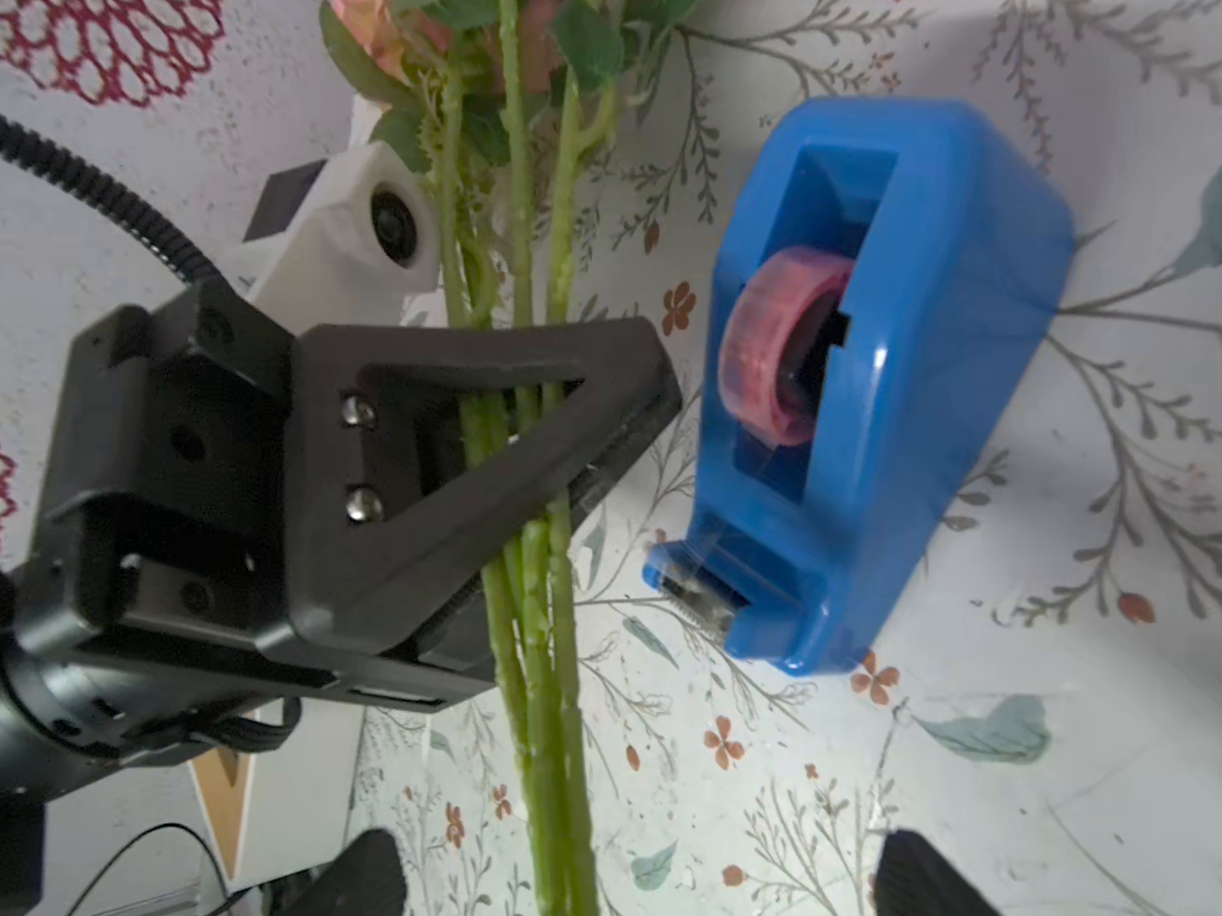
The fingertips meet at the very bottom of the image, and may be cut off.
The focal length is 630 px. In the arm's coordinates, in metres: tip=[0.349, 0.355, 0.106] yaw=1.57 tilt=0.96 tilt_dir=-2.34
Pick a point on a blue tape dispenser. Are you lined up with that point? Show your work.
Blue tape dispenser: at (894, 259)
Going straight down, the gripper lands at: (898, 770)
Gap right in the image ≈ 0.028 m
Gap up in the image ≈ 0.096 m
Image right, in the arm's axes = (cos(yaw), sin(yaw)) = (cos(1.57), sin(1.57)) = (0.001, 1.000)
Image up, in the arm's axes = (-sin(yaw), cos(yaw)) = (-1.000, 0.001)
Move = gap right * image right + gap up * image up = 0.028 * (0.001, 1.000) + 0.096 * (-1.000, 0.001) = (-0.096, 0.028) m
Goal = tip + move = (0.349, 0.355) + (-0.096, 0.028) = (0.253, 0.383) m
Length of the move = sqrt((-0.096)^2 + 0.028^2) = 0.100 m
Lined up (within 0.02 m)? 0.100 >= 0.02, so no
